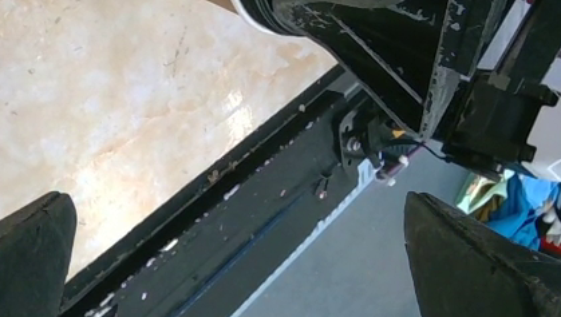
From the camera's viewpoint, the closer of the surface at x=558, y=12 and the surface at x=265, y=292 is the surface at x=558, y=12.
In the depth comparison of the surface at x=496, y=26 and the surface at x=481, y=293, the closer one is the surface at x=481, y=293.
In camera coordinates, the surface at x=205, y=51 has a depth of 37 cm.
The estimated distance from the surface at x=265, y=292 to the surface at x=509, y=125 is 25 cm.
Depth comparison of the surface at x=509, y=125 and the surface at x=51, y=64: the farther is the surface at x=509, y=125.
